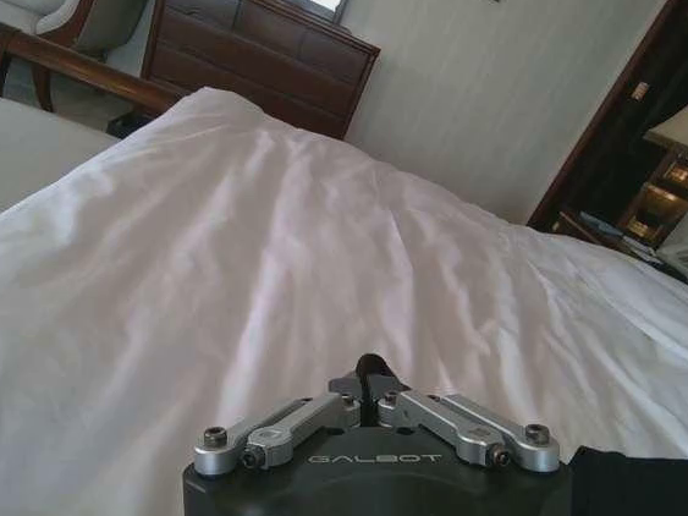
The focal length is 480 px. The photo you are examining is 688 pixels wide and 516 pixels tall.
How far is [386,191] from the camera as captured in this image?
107.2 centimetres

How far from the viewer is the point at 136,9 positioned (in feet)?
8.207

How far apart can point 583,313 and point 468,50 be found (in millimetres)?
2463

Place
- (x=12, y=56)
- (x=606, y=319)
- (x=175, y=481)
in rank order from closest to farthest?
(x=175, y=481), (x=606, y=319), (x=12, y=56)

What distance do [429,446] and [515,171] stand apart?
3440mm

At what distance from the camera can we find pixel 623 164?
3.125 m

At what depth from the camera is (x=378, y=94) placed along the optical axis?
303.9cm

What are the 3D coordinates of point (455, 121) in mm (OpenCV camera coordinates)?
(715, -876, 3144)

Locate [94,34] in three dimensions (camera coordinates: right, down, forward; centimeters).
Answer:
(-118.5, -106.1, 228.6)

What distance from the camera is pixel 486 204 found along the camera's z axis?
11.184ft

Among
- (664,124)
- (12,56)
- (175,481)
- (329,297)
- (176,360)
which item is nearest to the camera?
(175,481)

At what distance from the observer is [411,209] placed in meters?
1.032

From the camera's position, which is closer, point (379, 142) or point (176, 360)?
point (176, 360)

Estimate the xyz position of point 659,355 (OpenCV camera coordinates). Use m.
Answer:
(0.568, 0.175, 0.867)

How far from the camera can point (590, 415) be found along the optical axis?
0.558 meters

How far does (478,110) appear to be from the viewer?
3.123 meters

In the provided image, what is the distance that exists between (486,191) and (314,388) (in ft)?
10.414

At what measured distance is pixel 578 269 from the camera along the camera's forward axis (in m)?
1.236

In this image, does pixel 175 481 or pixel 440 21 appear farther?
pixel 440 21

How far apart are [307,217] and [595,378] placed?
47.2cm

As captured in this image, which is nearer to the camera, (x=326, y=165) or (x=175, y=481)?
(x=175, y=481)

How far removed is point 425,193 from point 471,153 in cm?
219.5

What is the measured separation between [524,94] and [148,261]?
3.128 m
